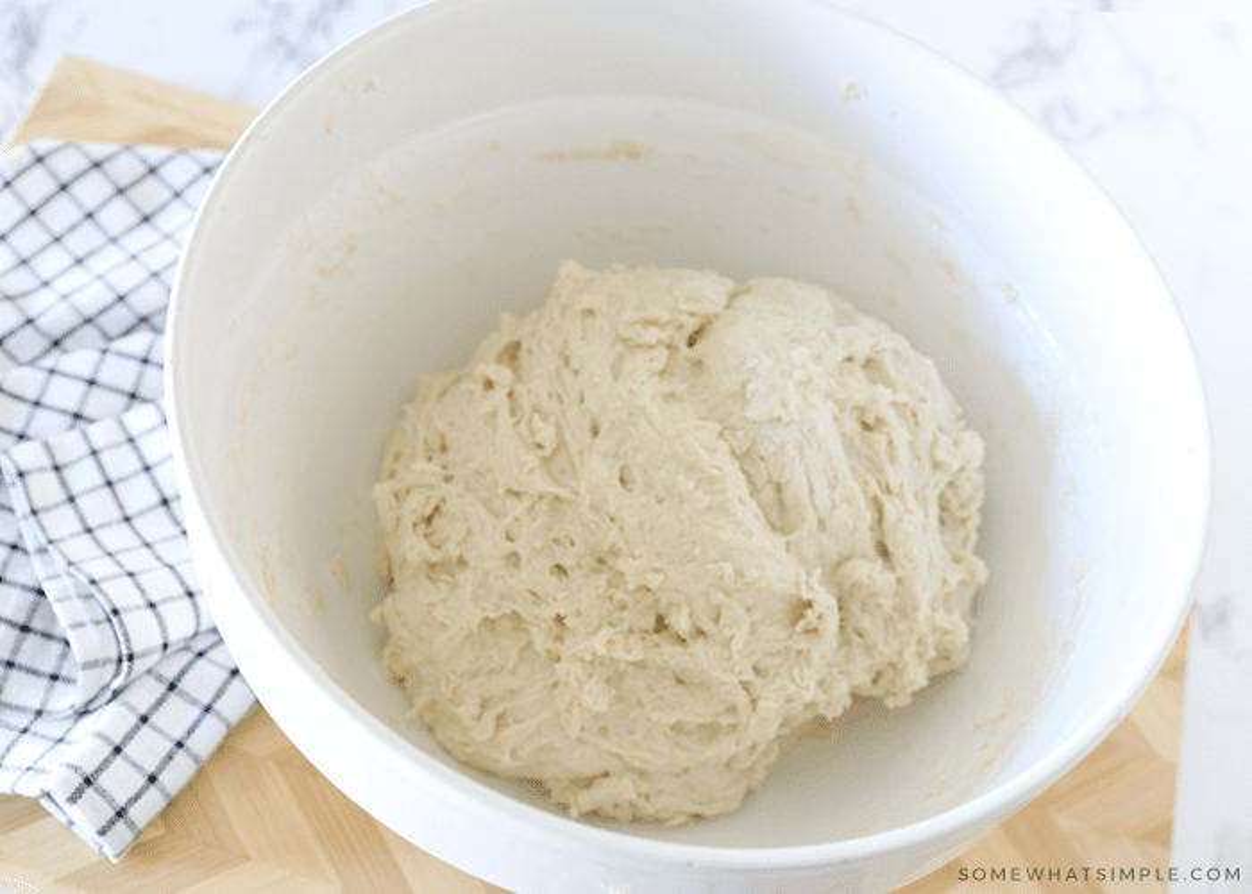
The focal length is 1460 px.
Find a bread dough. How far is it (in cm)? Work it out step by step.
Pixel: (675, 535)
Opposite edges: (385, 648), (970, 433)
Size in the image = √((970 - 385)² + (648 - 433)²) = 623 px
True size ≈ 17.0 cm
Depth = focal length · true size / size in the image = 1460 · 17.0 / 623 = 39.8 cm
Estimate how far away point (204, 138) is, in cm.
52.4
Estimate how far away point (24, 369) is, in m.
0.471
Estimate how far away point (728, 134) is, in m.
0.426
